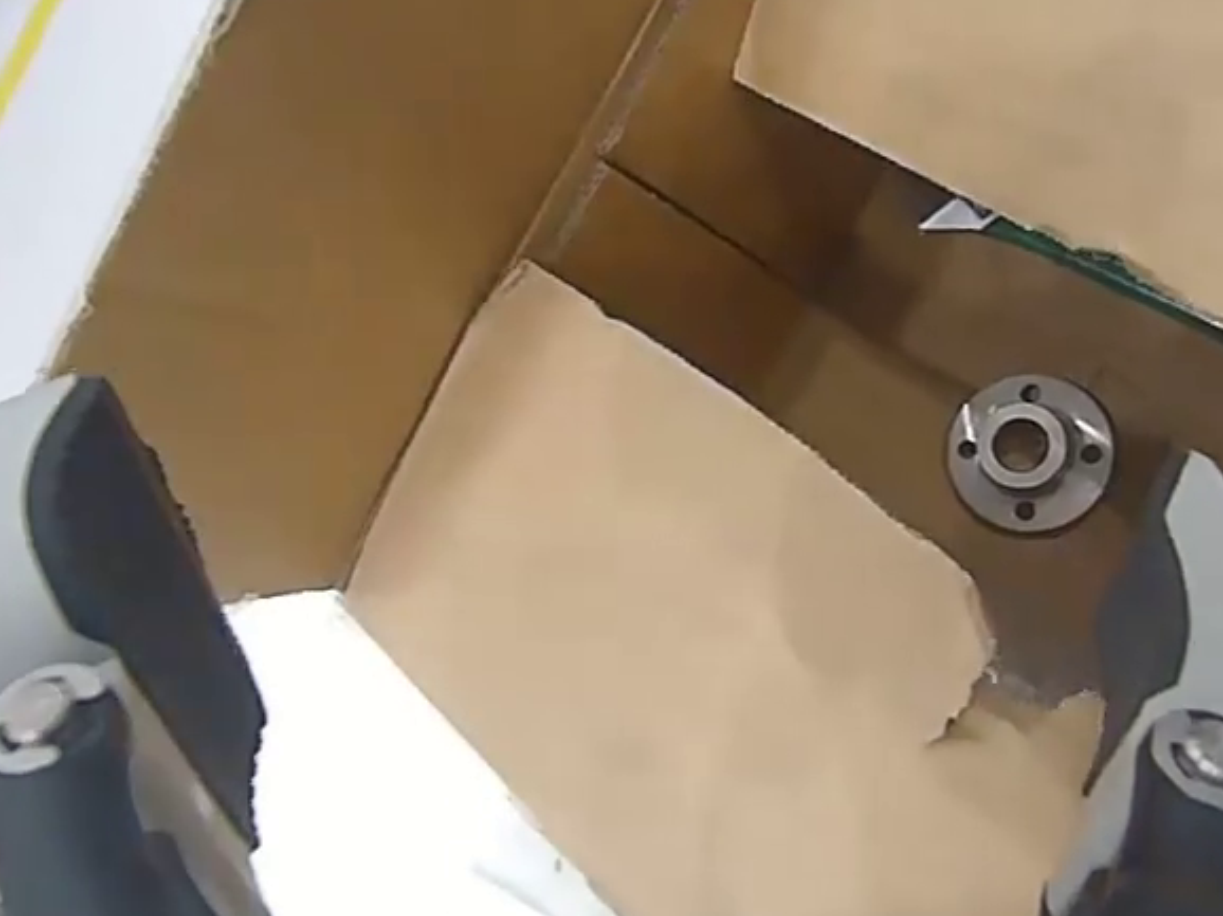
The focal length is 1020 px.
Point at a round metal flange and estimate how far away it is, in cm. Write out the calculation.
Position in the image: (1027, 443)
Edges: (946, 456), (1114, 456)
Span in the image = 1114 - 946 = 168 px
Physical span: about 5.7 cm
Depth = focal length * physical span / span in the image = 1020 * 5.7 / 168 = 34.6 cm
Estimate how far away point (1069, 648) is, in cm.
34.6
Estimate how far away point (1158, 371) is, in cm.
34.4
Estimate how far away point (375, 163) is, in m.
0.231
